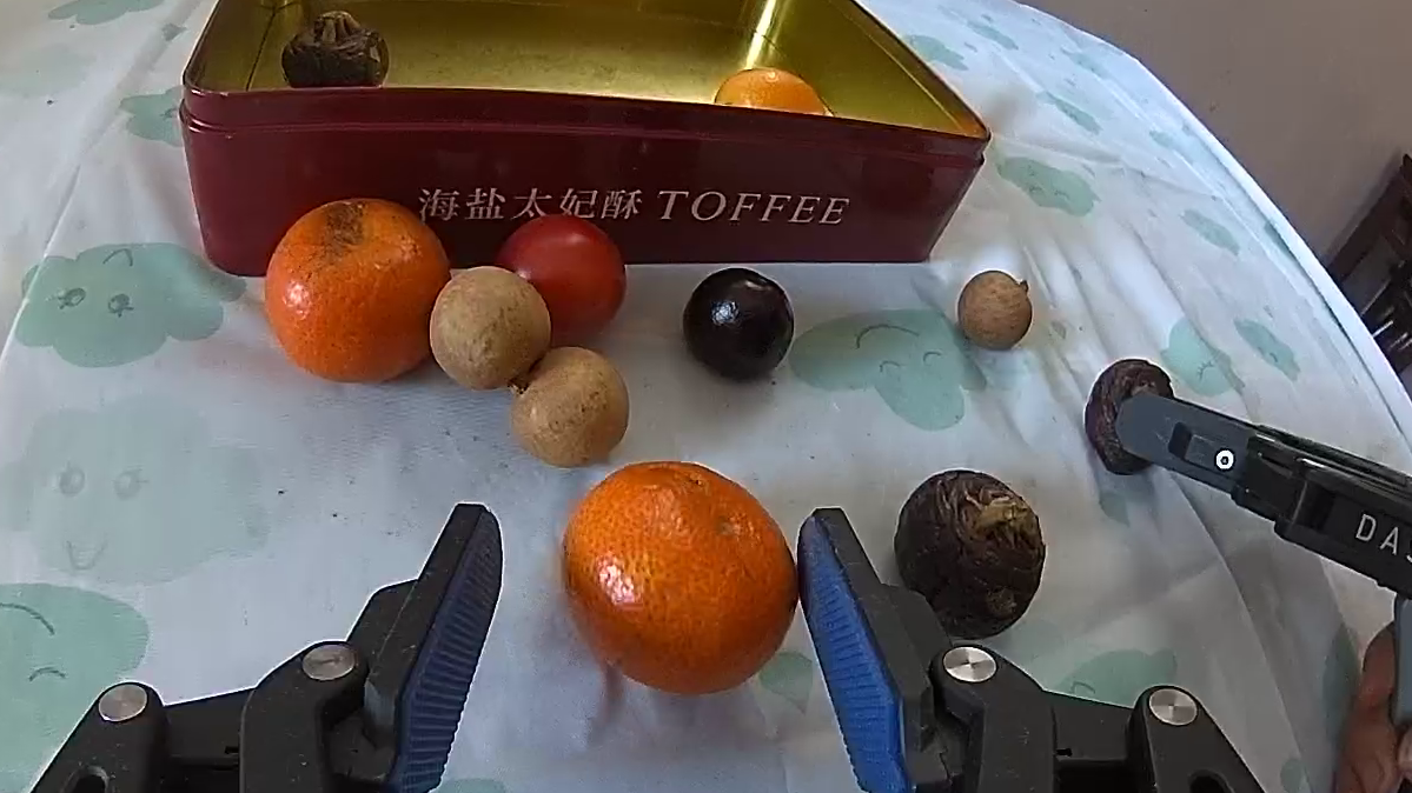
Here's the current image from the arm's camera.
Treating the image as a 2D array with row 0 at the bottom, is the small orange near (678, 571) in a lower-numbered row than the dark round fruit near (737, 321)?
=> Yes
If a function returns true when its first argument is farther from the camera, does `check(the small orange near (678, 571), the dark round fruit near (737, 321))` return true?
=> No
